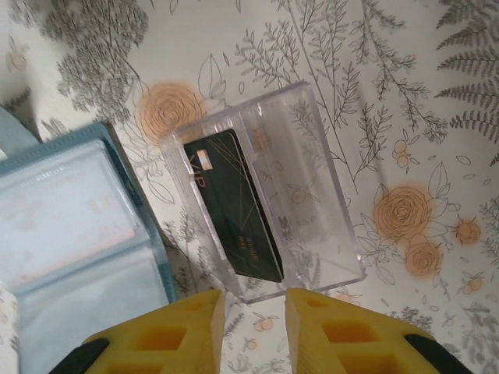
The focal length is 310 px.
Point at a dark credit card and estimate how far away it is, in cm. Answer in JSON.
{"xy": [224, 182], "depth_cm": 16.0}
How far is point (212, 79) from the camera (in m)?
0.187
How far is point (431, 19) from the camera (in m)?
0.193
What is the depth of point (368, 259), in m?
0.222
